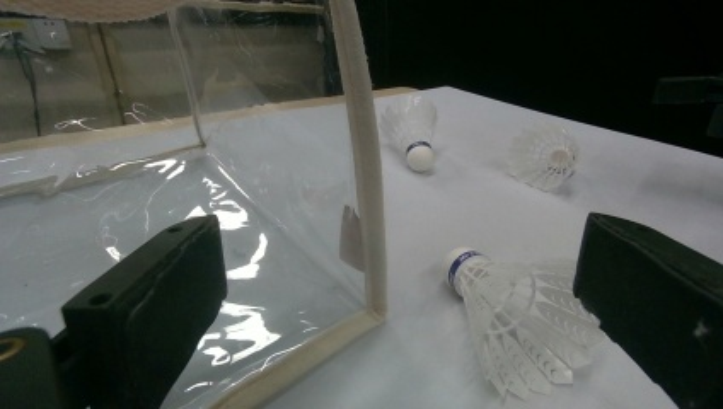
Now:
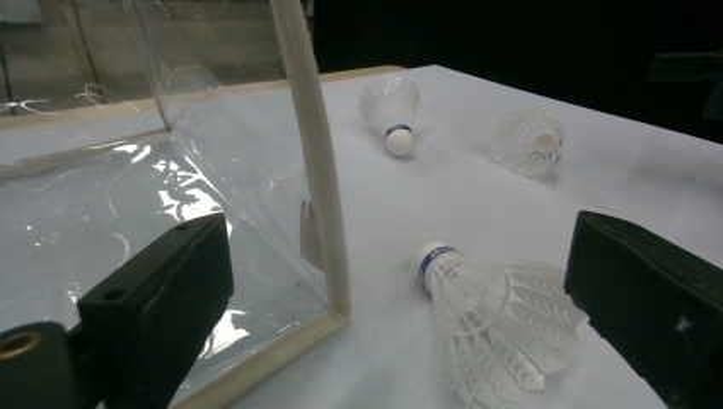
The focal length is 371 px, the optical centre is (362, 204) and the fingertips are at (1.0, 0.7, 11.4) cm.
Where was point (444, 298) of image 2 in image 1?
[476, 296]
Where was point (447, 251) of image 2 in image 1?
[475, 255]
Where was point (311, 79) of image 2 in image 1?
[365, 94]
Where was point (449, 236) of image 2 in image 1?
[473, 244]
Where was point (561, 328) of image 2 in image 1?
[587, 325]
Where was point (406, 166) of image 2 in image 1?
[426, 180]
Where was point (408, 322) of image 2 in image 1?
[440, 322]
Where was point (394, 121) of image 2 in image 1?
[415, 138]
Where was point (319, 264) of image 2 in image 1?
[359, 265]
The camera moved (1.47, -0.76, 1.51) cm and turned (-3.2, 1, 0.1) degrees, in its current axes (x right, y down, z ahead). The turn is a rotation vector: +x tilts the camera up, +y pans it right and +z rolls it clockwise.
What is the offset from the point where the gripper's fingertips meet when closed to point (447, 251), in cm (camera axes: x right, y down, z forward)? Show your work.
Same point in image 1: (475, 255)
Lens distortion: small
With the camera's turn undone = (475, 255) rotated by (3.2, -1, -0.1) degrees = (467, 234)
Disparity in x = 467 − 447 = 20 px
Pixels from centre = 467 − 362 = 105 px
Depth = (focal length × move right − pixels from centre × move ahead) ÷ disparity = (371 × 1.47 − 105 × 1.51) ÷ 20 = (545.37 − 158.55) ÷ 20 = 386.82 ÷ 20 = 19.3 cm
Right of the camera = (x − centre x) × depth ÷ focal length = (447 − 362) × 19.3 ÷ 371 = 4.4 cm
Down from the camera = (y − centre y) × depth ÷ focal length = (251 − 204) × 19.3 ÷ 371 = 2.4 cm
From the fingertips = (right, down, depth) − fingertips = (4.4, 2.4, 19.3) − (1.0, 0.7, 11.4) = (3.4, 1.7, 7.9) cm
Would the fingertips close on that exact spot? no
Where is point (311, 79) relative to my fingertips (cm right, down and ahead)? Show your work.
Same point in image 1: (365, 94)
Lens distortion: small
With the camera's turn undone = (365, 94) rotated by (3.2, -1, -0.1) degrees = (358, 71)
Disparity in x = 358 − 311 = 47 px
Pixels from centre = 358 − 362 = -4 px
Depth = (focal length × move right − pixels from centre × move ahead) ÷ disparity = (371 × 1.47 − (-4) × 1.51) ÷ 47 = (545.37 − (-6.04)) ÷ 47 = 551.41 ÷ 47 = 11.7 cm
Right of the camera = (x − centre x) × depth ÷ focal length = (311 − 362) × 11.7 ÷ 371 = -1.6 cm
Down from the camera = (y − centre y) × depth ÷ focal length = (79 − 204) × 11.7 ÷ 371 = -3.9 cm
From the fingertips = (right, down, depth) − fingertips = (-1.6, -3.9, 11.7) − (1.0, 0.7, 11.4) = (-2.6, -4.6, 0.3) cm
Would the fingertips close on that exact spot? no
